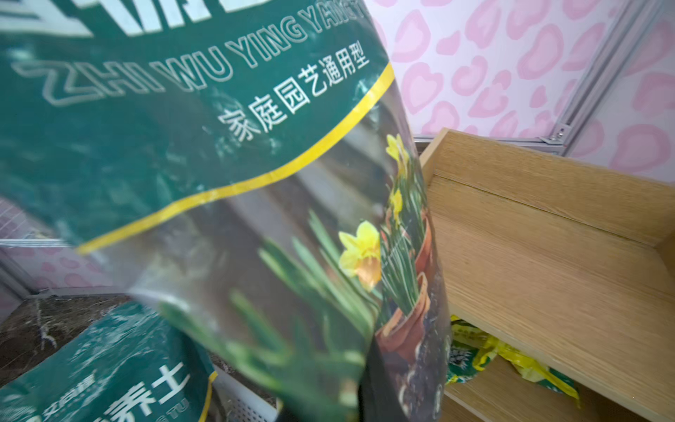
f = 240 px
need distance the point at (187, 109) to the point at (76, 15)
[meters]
0.031m.
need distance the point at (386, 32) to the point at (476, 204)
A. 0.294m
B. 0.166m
A.
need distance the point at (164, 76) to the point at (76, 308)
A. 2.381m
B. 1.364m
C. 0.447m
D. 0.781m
D.
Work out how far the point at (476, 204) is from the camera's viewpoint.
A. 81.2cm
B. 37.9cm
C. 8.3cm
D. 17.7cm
B.
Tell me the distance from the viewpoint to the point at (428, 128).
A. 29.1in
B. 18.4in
B.
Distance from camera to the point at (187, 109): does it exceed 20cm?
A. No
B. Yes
A.
